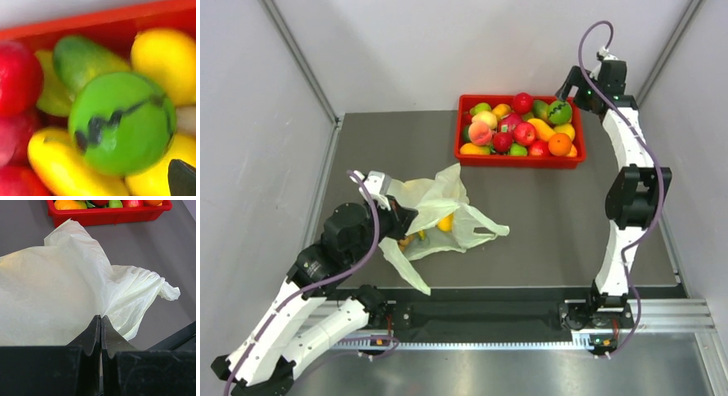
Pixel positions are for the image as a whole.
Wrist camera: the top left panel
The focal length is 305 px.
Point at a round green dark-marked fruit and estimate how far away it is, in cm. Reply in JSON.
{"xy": [122, 122], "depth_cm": 20.4}
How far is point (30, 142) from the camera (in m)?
0.293
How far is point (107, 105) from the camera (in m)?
0.208
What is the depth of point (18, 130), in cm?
32.2
